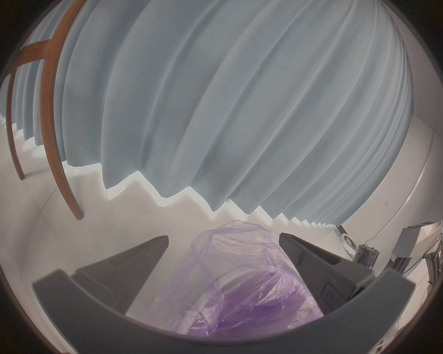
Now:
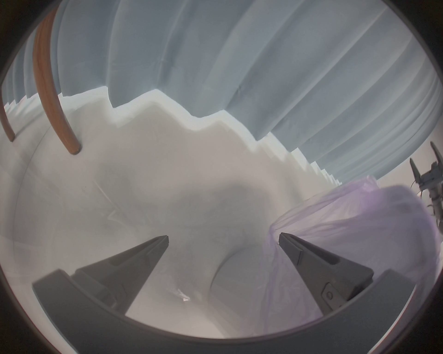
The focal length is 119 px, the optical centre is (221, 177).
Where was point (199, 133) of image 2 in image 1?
[168, 208]
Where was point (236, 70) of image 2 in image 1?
[192, 161]
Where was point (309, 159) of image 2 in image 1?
[272, 215]
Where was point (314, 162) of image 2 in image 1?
[281, 215]
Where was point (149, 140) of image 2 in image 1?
[130, 215]
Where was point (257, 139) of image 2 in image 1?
[213, 210]
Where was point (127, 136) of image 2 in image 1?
[116, 211]
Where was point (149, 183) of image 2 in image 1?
[129, 247]
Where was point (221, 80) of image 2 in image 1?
[181, 171]
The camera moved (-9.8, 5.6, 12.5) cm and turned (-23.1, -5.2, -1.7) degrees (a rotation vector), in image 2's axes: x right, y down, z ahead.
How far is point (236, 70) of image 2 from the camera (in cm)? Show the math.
Same point in image 1: (192, 161)
Lens distortion: too large to triangulate
Estimated depth ≈ 23.5 cm
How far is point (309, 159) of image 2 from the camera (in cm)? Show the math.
Same point in image 1: (272, 215)
Lens distortion: too large to triangulate
Estimated depth ≈ 50.3 cm
